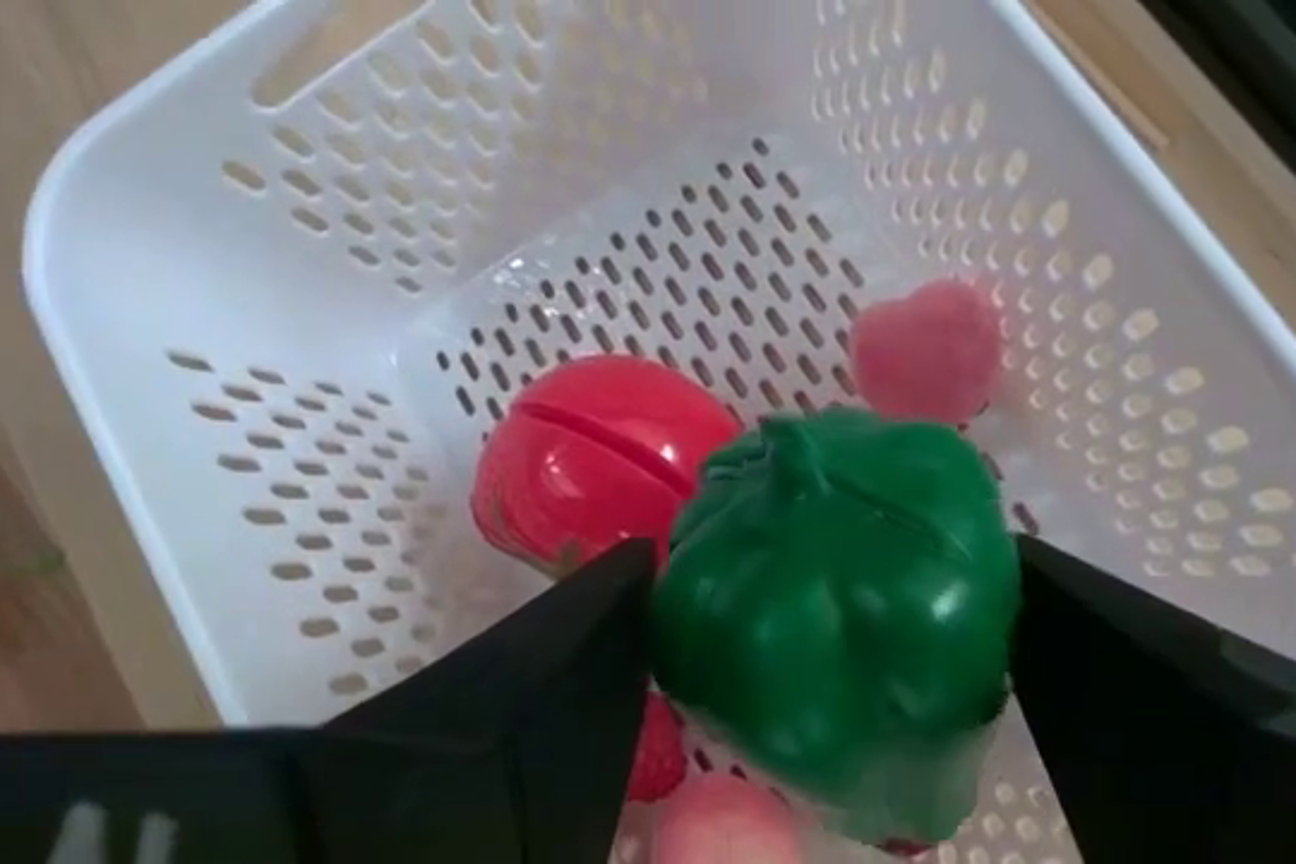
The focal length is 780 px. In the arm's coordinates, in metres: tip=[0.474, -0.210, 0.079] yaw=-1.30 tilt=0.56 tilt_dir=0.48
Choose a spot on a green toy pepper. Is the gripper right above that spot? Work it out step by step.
Green toy pepper: pixel (834, 610)
Where the gripper would land: (838, 564)
Gap right in the image ≈ 0.000 m
Gap up in the image ≈ -0.005 m
Image right, in the arm's axes = (cos(yaw), sin(yaw)) = (cos(-1.30), sin(-1.30)) = (0.267, -0.964)
Image up, in the arm's axes = (-sin(yaw), cos(yaw)) = (0.964, 0.267)
Move = gap right · image right + gap up · image up = 0.000 · (0.267, -0.964) + (-0.005) · (0.964, 0.267) = (-0.005, -0.001) m
Goal = tip + move = (0.474, -0.210) + (-0.005, -0.001) = (0.469, -0.211) m
Length of the move = √((-0.005)² + (-0.001)²) = 0.005 m
Lined up (within 0.02 m)? 0.005 < 0.02, so yes
